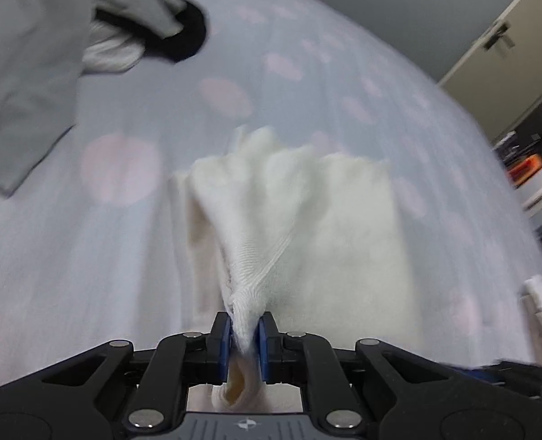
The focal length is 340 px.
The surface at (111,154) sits 9.5 in from the camera.
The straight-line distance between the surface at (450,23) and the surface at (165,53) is 81.4 in.
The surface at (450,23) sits 63.9 in from the camera.
